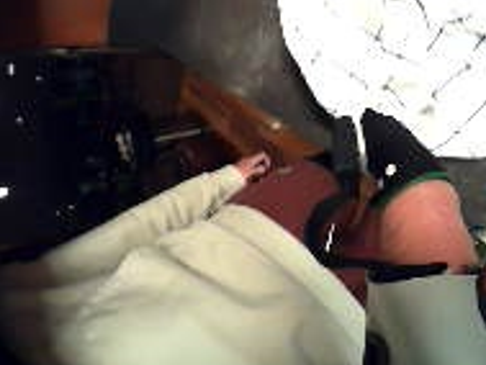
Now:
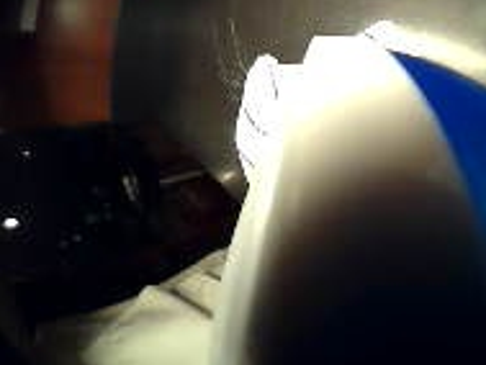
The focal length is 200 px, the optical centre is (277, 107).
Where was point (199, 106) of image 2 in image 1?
[214, 13]
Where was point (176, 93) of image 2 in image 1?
[185, 11]
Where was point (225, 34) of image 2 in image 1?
out of view
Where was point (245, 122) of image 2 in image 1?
out of view
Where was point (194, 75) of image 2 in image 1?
out of view
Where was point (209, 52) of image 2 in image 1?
out of view
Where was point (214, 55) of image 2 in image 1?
out of view
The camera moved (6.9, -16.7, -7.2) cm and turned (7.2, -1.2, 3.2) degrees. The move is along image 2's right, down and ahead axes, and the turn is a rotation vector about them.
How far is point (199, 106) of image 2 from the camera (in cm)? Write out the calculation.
In image 1: (214, 13)
Lens distortion: too large to triangulate
Depth by eye ≈ 56.1 cm
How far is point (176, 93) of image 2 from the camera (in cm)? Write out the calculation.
In image 1: (185, 11)
Lens distortion: too large to triangulate
Depth by eye ≈ 66.7 cm
